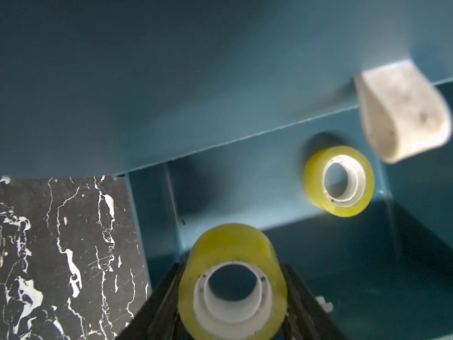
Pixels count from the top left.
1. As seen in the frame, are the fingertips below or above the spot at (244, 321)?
above
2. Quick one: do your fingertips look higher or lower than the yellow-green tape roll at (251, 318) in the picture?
higher
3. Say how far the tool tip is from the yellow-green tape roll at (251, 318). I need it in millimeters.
20
